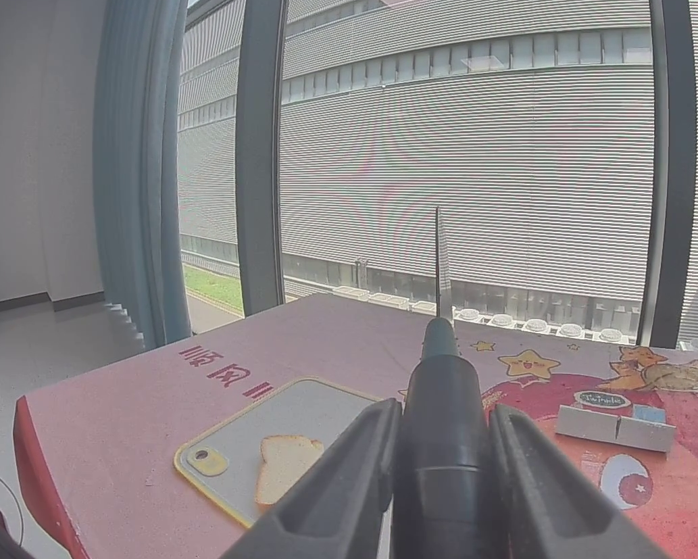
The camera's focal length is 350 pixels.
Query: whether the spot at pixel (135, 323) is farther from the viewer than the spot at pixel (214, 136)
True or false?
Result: True.
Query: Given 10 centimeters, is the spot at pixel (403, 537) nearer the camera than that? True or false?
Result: True.
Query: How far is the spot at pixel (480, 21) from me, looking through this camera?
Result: 80.1 centimeters.
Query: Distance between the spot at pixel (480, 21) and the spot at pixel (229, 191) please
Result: 135.7 centimeters.
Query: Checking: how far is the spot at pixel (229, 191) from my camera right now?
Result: 172.1 centimeters.
